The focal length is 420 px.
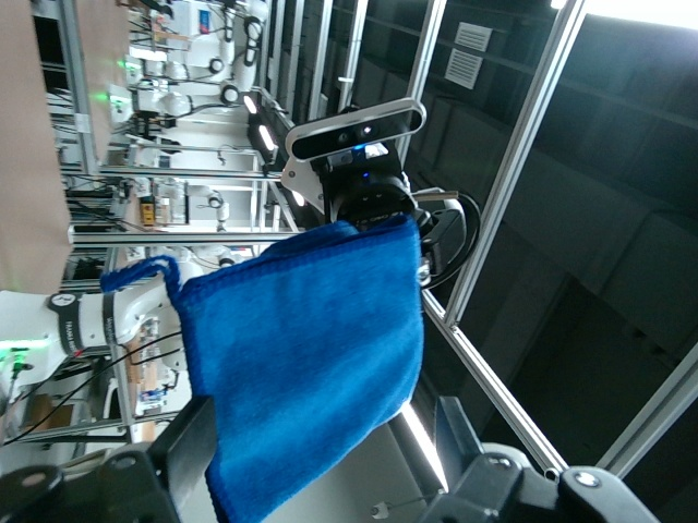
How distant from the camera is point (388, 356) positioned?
25.1cm

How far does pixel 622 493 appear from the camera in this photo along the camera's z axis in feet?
0.313

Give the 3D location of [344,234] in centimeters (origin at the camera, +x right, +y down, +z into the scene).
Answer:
(-0.4, -1.6, 21.8)

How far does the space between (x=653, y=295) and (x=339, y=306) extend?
2485 mm

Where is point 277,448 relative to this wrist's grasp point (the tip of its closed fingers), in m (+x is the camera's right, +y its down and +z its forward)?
(-0.028, 0.032, 0.054)

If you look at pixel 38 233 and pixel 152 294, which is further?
pixel 38 233

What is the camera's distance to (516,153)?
103.2cm

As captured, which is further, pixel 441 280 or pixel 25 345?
pixel 25 345

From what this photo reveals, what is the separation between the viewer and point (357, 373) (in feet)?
0.782

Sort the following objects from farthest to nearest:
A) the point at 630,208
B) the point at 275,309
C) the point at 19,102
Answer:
the point at 630,208 > the point at 19,102 > the point at 275,309

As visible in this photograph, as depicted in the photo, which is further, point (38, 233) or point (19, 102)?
point (38, 233)

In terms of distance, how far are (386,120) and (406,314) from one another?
0.596 feet

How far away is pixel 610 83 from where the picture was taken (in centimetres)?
254.3

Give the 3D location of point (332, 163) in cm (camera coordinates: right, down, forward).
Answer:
(-1.8, -9.1, 37.8)

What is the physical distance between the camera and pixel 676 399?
2.349ft

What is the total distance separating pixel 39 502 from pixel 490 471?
10.4 cm

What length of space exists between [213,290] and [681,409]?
86.2 cm

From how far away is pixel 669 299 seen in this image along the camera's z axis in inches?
82.14

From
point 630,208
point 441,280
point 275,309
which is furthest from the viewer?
point 630,208

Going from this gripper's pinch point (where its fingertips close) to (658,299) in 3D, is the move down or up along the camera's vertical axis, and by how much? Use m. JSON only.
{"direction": "down", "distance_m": 0.106}

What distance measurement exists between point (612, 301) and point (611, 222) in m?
0.443

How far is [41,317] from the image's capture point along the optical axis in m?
0.823

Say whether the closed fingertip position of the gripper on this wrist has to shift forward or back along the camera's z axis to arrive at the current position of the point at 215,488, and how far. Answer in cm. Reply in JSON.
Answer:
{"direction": "forward", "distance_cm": 3.8}

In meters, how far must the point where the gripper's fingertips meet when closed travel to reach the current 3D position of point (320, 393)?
0.062

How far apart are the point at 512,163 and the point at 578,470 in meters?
1.047

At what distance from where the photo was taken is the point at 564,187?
8.652 ft

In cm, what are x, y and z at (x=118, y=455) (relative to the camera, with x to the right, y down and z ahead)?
(-6.0, 4.9, 10.8)
